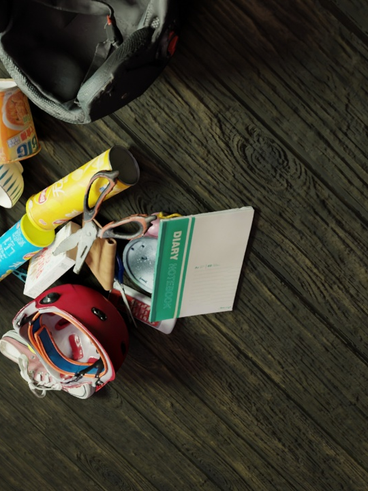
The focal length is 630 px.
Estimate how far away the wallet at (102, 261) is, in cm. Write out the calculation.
Opposite edges: (110, 238), (106, 291)
Real size parallel to the image plane ≈ 9.2 cm
Size in the image = √((110 - 106)² + (291 - 238)²) = 53 px
Distance = focal length · real size / size in the image = 630 · 9.2 / 53 = 109.4 cm
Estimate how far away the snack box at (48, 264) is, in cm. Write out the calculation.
Opposite edges: (80, 226), (25, 282)
Real size parallel to the image plane ≈ 14.6 cm
Size in the image = √((80 - 25)² + (282 - 226)²) = 78 px
Distance = focal length · real size / size in the image = 630 · 14.6 / 78 = 117.9 cm
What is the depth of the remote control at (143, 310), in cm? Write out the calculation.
Opposite edges: (111, 292), (175, 324)
Real size parallel to the image plane ≈ 13.3 cm
Size in the image = √((175 - 111)² + (324 - 292)²) = 72 px
Distance = focal length · real size / size in the image = 630 · 13.3 / 72 = 116.4 cm
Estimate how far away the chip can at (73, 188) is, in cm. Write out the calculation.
Opposite edges: (30, 221), (135, 158)
Real size parallel to the image plane ≈ 20.4 cm
Size in the image = √((135 - 30)² + (221 - 158)²) = 122 px
Distance = focal length · real size / size in the image = 630 · 20.4 / 122 = 105.3 cm
